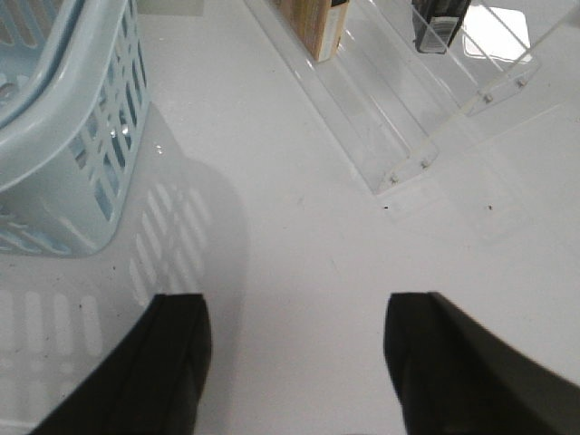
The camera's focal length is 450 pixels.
Is it more than 20 centimetres from the camera to point (352, 181)?
yes
Determine the distance from point (517, 140) to point (135, 366). [centimeters]
40.5 centimetres
Estimate the camera's range to point (526, 138). [centimeters]
40.5 centimetres
Give me the range from the camera to point (135, 366). [centimeters]
8.7 centimetres
Depth-wise, point (517, 140) or point (474, 261): which comes first?
point (474, 261)
